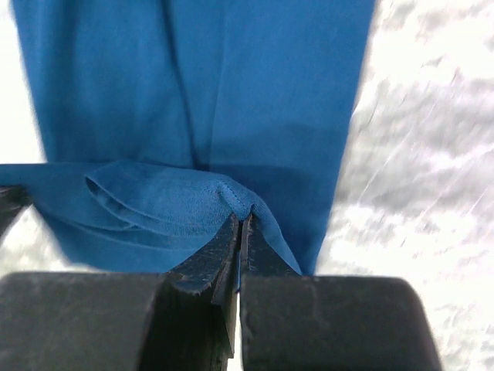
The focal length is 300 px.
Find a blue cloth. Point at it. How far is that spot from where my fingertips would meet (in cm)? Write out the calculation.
Where the fingertips would meet: pixel (242, 221), depth ≈ 14.9 cm
Blue cloth: pixel (187, 112), depth ≈ 19.6 cm
Ahead = object depth - fingertip depth = 19.6 - 14.9 = 4.7 cm
Right of the fingertips ≈ -3.7 cm
Down from the fingertips ≈ -6.5 cm
Total distance = sqrt(ahead^2 + right^2 + down^2) = sqrt(4.7^2 + (-3.7)^2 + (-6.5)^2) = 8.8 cm
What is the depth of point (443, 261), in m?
0.205
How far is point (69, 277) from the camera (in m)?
0.034
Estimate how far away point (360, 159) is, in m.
0.192
